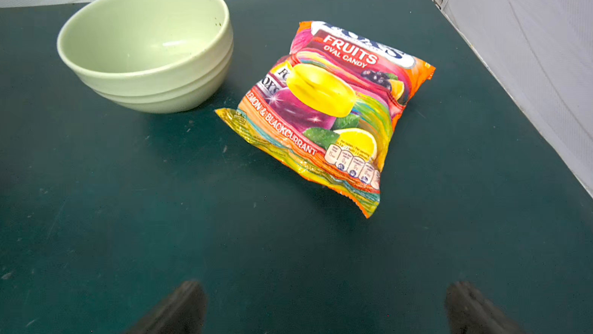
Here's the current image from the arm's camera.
To touch the green bowl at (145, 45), the robot must shift its gripper 17 cm left, 6 cm up and 19 cm forward.
The end effector points straight at the candy bag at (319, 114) after shifting 0 cm left and 3 cm up.
The fingertips would draw level with the candy bag after a forward move of 11 cm.
